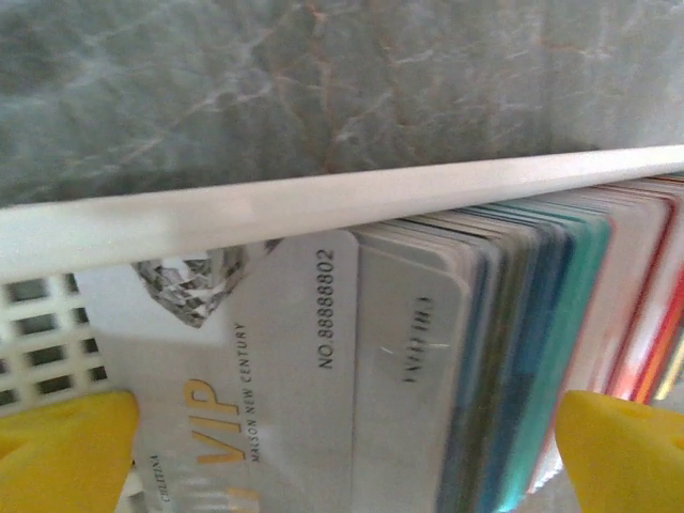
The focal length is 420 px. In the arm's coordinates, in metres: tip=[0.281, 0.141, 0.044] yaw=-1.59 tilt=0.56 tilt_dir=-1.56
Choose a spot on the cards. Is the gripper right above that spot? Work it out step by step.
Cards: at (428, 354)
Going straight down, the gripper lands at: (348, 410)
Gap right in the picture: about 0.003 m
Gap up in the picture: about 0.027 m
Picture right, in the arm's axes = (cos(yaw), sin(yaw)) = (cos(-1.59), sin(-1.59)) = (-0.019, -1.000)
Picture up, in the arm's axes = (-sin(yaw), cos(yaw)) = (1.000, -0.019)
Move = gap right * picture right + gap up * picture up = 0.003 * (-0.019, -1.000) + 0.027 * (1.000, -0.019) = (0.027, -0.004) m
New position = tip + move = (0.281, 0.141) + (0.027, -0.004) = (0.308, 0.137) m
Distance to move = sqrt(0.027^2 + (-0.004)^2) = 0.027 m
Lined up (within 0.02 m)? 0.027 >= 0.02, so no
